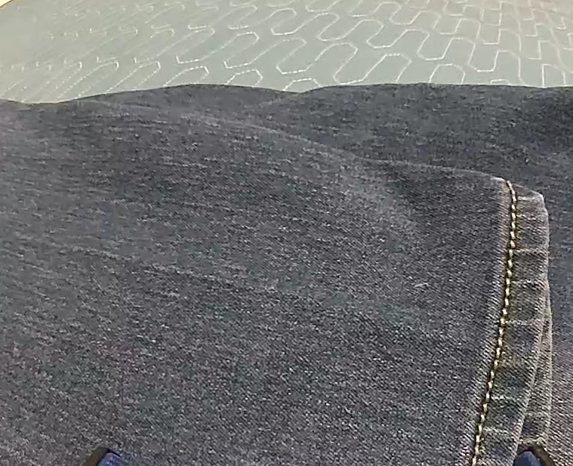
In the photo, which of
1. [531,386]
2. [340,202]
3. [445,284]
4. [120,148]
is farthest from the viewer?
[120,148]

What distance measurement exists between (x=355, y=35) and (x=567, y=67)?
15.9 centimetres

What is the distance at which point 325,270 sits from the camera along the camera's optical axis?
0.412 feet

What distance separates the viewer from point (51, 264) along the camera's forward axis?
0.454 ft

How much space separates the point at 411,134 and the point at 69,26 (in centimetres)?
34.7

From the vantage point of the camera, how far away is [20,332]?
121 mm

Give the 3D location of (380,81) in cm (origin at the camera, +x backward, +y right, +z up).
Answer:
(-23.9, 4.8, 8.2)

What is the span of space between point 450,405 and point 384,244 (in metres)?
0.050

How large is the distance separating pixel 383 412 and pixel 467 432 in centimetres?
2.0

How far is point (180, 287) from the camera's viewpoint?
0.126 meters

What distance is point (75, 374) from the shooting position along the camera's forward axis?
0.110 meters

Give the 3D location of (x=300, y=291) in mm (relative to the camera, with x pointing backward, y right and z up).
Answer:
(-122, 4, -15)

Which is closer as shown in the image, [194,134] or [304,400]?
[304,400]

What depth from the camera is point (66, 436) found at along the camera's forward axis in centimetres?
9.9

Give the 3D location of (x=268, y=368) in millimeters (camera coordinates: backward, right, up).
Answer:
(-107, -4, -32)

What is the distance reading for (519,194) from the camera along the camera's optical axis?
0.134 m

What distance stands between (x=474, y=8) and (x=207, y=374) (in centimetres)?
41.0

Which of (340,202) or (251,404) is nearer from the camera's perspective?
(251,404)

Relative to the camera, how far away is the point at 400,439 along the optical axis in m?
0.093

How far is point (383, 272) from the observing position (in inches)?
4.87

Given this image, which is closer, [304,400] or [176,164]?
[304,400]

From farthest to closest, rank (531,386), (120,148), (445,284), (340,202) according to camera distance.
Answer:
(120,148) > (340,202) > (445,284) > (531,386)

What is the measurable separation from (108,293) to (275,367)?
0.055m
